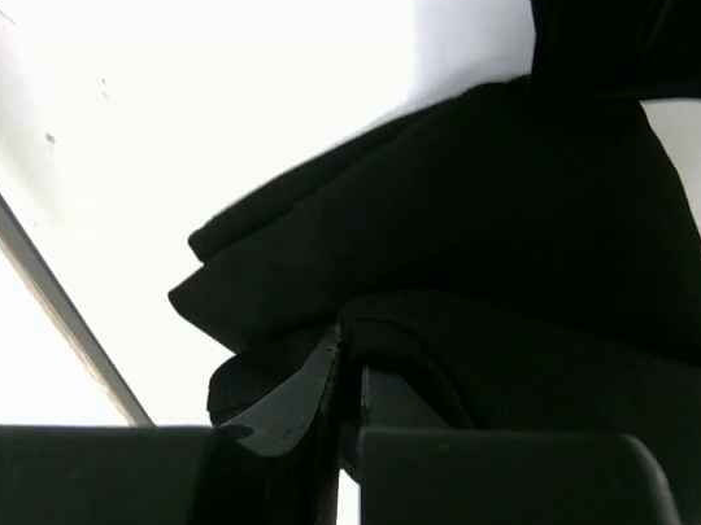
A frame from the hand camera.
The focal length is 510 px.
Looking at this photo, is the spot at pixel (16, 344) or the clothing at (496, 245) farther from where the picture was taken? The spot at pixel (16, 344)
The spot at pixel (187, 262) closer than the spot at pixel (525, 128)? No
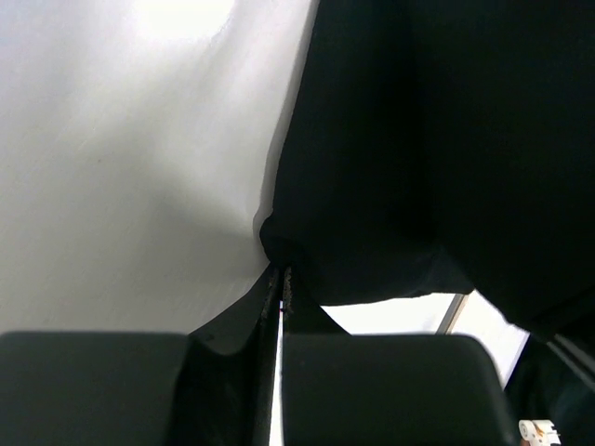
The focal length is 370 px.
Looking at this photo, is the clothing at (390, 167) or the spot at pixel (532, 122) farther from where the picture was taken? The clothing at (390, 167)
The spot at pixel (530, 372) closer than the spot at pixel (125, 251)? No
